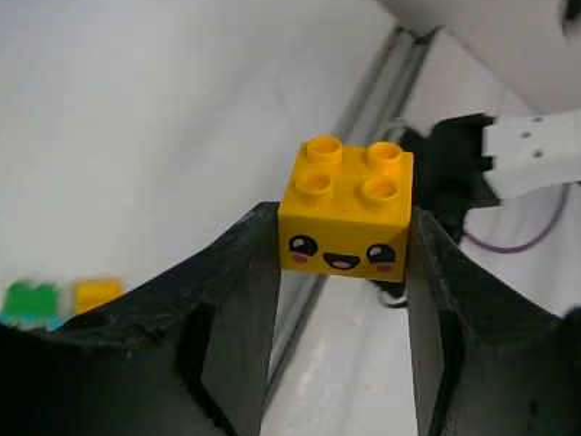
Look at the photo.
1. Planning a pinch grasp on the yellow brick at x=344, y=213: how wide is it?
My estimate is 3.2 cm.
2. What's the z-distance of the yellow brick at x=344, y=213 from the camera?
I'd say 13.7 cm.
